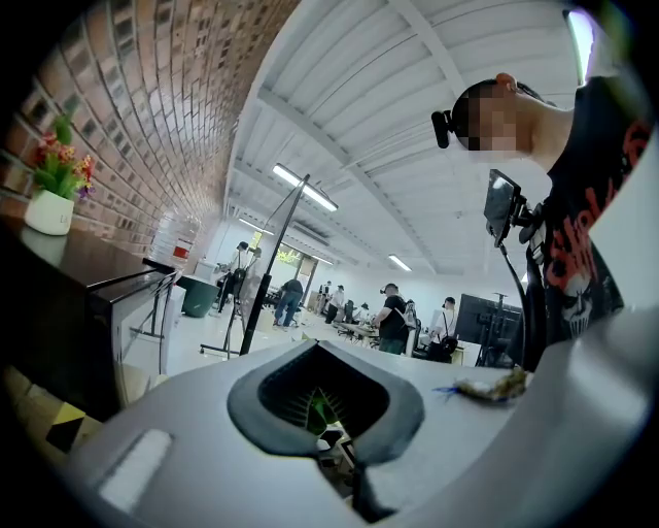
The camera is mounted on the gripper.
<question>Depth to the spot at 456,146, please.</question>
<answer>1.17 meters.</answer>
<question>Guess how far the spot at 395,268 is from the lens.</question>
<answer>4.40 meters.</answer>
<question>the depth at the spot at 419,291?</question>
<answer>3.90 meters.</answer>
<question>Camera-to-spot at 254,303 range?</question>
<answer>0.61 meters.</answer>
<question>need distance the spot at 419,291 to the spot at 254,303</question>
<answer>4.33 meters.</answer>
